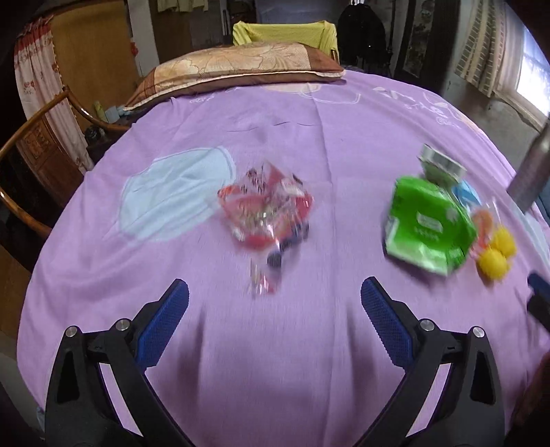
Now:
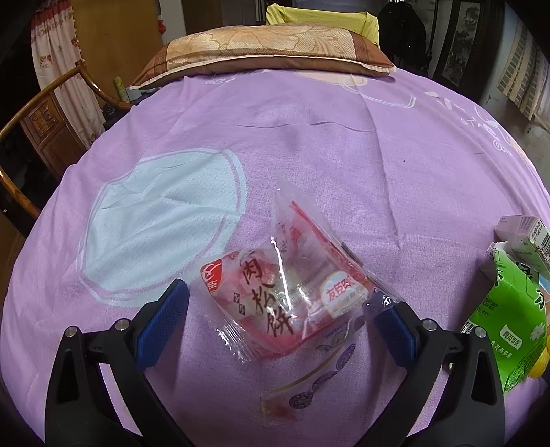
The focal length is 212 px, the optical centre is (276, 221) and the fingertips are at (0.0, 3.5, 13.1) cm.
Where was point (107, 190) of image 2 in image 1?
[132, 180]
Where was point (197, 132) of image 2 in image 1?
[194, 138]
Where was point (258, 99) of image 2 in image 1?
[236, 111]
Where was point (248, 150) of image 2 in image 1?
[233, 144]
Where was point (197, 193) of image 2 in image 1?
[203, 172]
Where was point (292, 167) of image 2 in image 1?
[262, 151]
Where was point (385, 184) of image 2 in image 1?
[325, 153]
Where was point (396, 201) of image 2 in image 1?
[333, 162]
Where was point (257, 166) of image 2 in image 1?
[240, 153]
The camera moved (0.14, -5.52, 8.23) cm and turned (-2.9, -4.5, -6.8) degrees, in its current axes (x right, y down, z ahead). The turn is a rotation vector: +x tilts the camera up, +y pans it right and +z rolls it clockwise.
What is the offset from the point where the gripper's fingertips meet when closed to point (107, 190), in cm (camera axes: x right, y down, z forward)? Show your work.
In image 1: (132, 180)
Lens distortion: too large to triangulate
Estimated depth ~ 15.5 cm
Right of the camera ~ -16.2 cm
Down from the camera ~ -3.0 cm
From the fingertips = (right, down, depth) - fingertips = (-16.2, -3.0, 15.5) - (0.0, 3.5, 13.1) = (-16.2, -6.5, 2.4) cm
Between the fingers? no
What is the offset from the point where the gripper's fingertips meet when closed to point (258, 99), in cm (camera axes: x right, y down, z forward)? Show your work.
In image 1: (236, 111)
Lens distortion: too large to triangulate
Estimated depth ~ 24.7 cm
Right of the camera ~ -2.3 cm
Down from the camera ~ -16.2 cm
From the fingertips = (right, down, depth) - fingertips = (-2.3, -16.2, 24.7) - (0.0, 3.5, 13.1) = (-2.3, -19.7, 11.6) cm
Between the fingers? no
